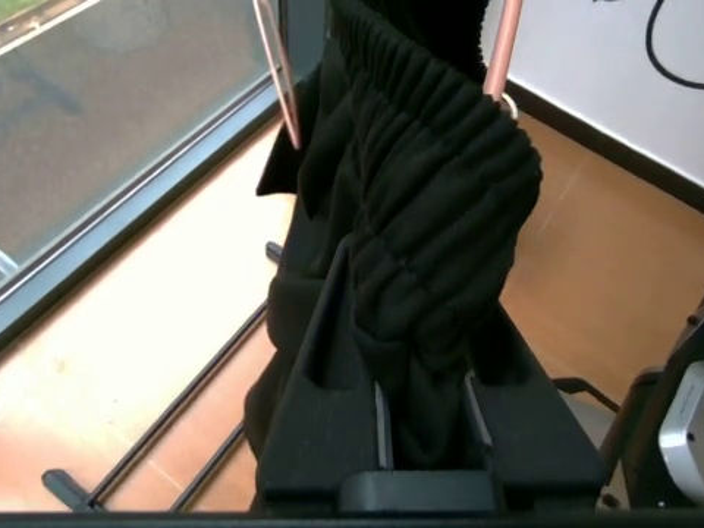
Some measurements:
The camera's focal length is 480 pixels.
Of the two, the point at (571,62) and the point at (134,398), which is closest to the camera?
[1] the point at (134,398)
[2] the point at (571,62)
Answer: [1]
how far apart the point at (134,398) and the point at (137,188)
[1] 1.1 meters
[2] 2.2 meters
[3] 0.6 meters
Answer: [3]
How much distance lies between the point at (145,497) and the point at (565,134), point to point?
[1] 1.8 meters
[2] 1.2 meters
[3] 0.8 meters
Answer: [1]
The point at (200,471) — depth?
[1] 4.1 meters
[2] 0.6 meters
[3] 1.1 meters
[4] 2.2 meters
Answer: [3]
